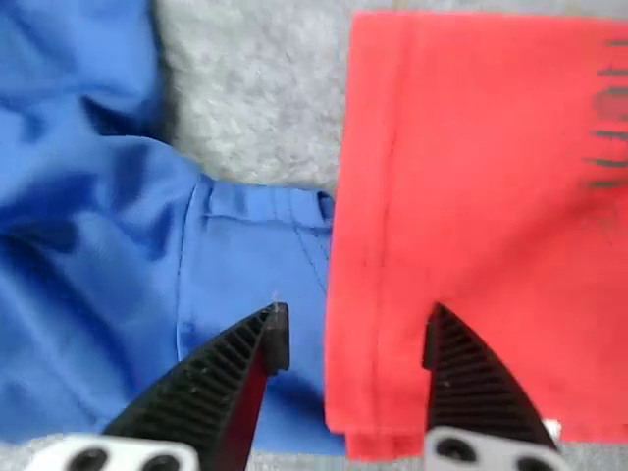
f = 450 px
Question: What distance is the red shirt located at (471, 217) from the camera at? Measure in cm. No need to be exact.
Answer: The depth is 14 centimeters.

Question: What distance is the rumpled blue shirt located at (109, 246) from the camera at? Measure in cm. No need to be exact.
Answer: The depth is 16 centimeters.

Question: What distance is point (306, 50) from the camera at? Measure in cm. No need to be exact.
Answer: The depth is 15 centimeters.

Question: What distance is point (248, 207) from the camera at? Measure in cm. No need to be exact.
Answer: The depth is 16 centimeters.

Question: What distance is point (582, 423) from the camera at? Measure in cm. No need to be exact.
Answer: The depth is 15 centimeters.

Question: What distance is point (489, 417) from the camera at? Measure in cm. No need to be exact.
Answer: The depth is 8 centimeters.

